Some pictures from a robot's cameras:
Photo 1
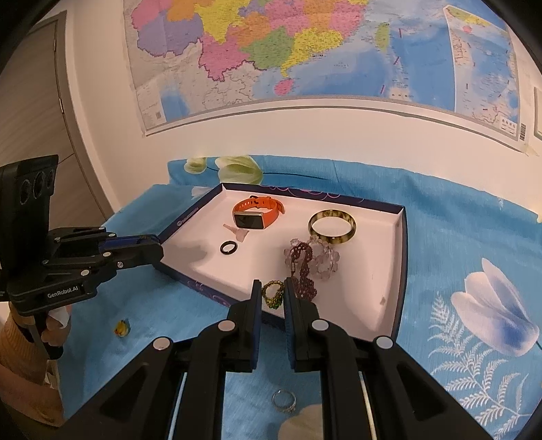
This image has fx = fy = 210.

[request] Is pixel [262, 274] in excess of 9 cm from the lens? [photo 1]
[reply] Yes
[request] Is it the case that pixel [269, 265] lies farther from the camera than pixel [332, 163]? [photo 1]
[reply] No
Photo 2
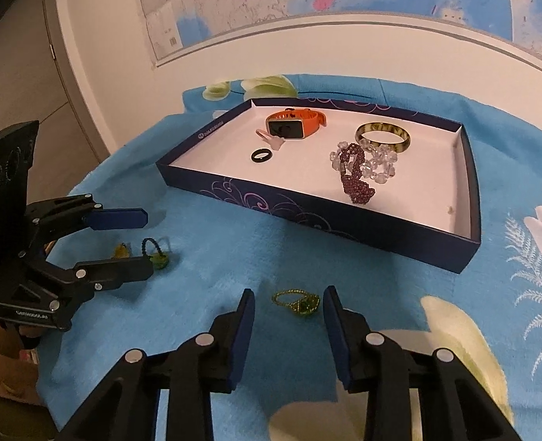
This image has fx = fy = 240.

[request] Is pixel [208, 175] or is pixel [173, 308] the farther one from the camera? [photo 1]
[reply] Pixel [208, 175]
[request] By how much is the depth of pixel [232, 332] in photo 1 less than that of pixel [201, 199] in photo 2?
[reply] 15.1 cm
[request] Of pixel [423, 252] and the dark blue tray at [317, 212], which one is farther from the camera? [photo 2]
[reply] The dark blue tray at [317, 212]
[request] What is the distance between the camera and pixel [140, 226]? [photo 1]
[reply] Roughly 35.1 cm
